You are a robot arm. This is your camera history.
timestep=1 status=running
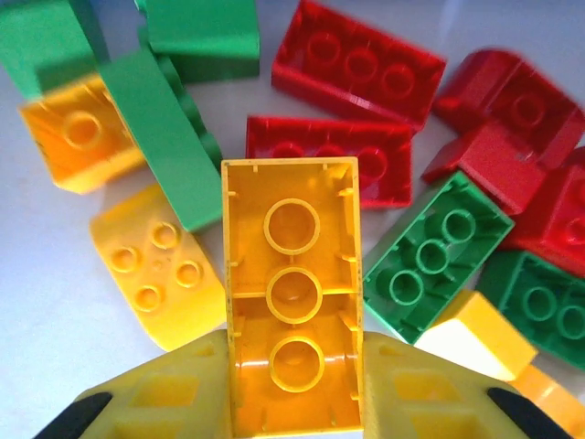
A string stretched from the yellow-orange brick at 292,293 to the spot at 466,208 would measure 9 centimeters.
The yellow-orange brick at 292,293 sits 9 centimeters from the camera.
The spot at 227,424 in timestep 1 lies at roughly 7 centimeters from the camera.
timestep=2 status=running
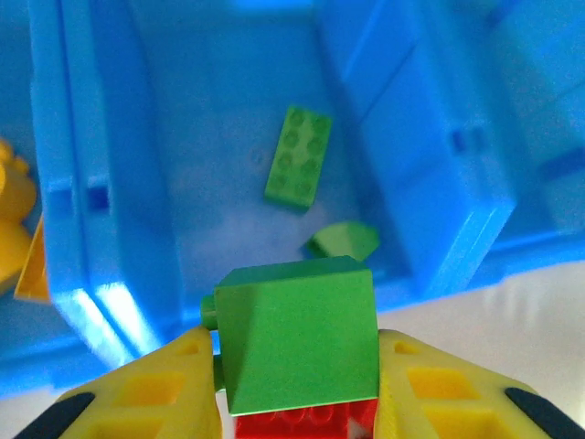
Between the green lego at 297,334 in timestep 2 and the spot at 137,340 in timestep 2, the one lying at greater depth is the spot at 137,340 in timestep 2.
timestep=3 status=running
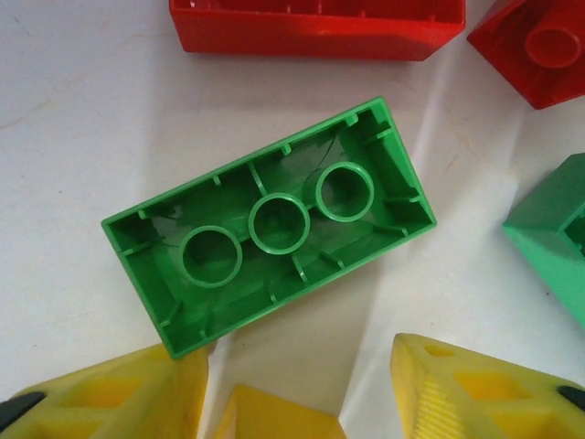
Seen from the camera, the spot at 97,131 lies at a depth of 9 centimeters.
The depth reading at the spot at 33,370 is 9 centimeters.
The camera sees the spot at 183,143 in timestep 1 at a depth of 12 centimeters.
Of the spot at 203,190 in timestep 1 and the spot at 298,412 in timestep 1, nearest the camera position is the spot at 298,412 in timestep 1.
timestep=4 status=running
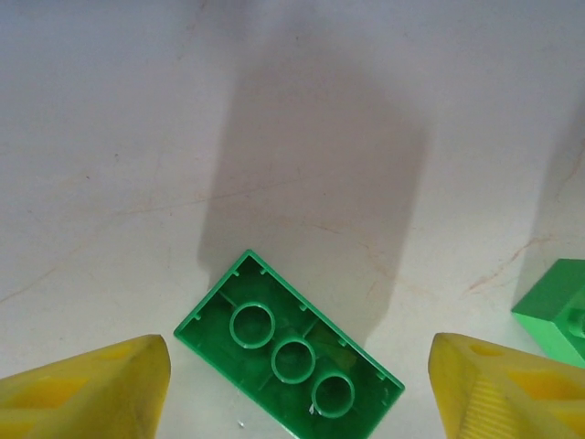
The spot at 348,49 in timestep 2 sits 23 centimeters from the camera.
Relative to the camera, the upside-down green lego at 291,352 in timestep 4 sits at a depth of 11 centimeters.
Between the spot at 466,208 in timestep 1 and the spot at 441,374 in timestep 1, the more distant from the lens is the spot at 466,208 in timestep 1.
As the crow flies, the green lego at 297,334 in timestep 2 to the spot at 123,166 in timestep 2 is 10 centimeters.
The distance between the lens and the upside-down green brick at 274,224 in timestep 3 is 9 centimeters.
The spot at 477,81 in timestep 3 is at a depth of 10 centimeters.
